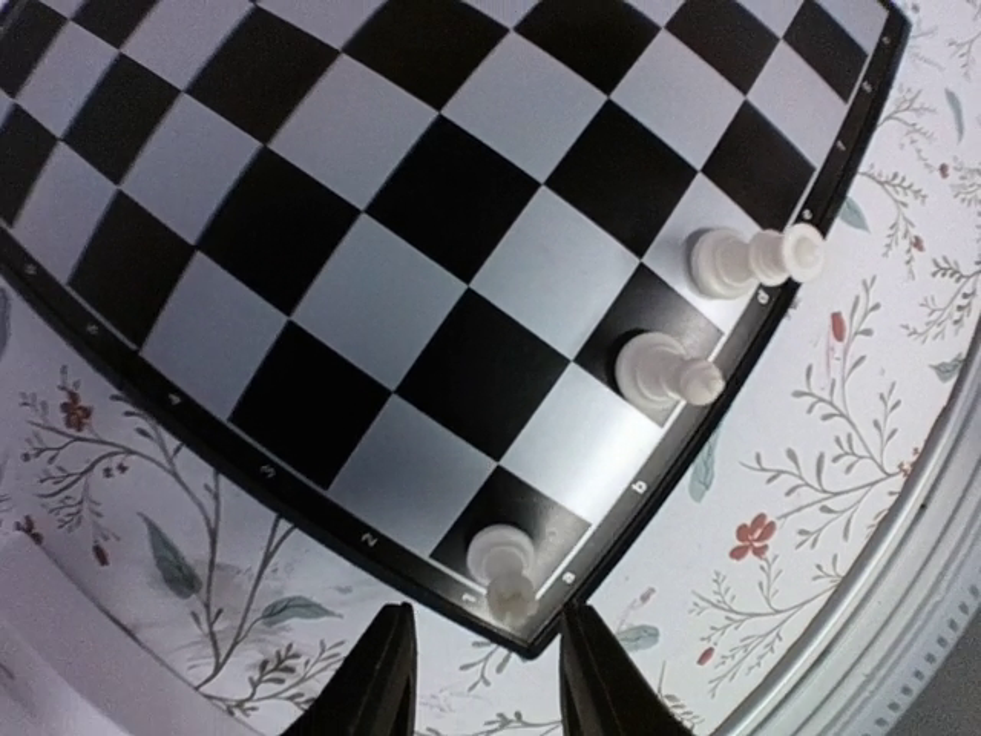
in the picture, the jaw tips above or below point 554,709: above
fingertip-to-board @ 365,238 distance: 0.091 m
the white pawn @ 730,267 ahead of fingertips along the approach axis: 0.054 m
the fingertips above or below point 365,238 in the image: below
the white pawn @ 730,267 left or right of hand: right
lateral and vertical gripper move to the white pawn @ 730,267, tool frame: 0.059 m right; 0.057 m up
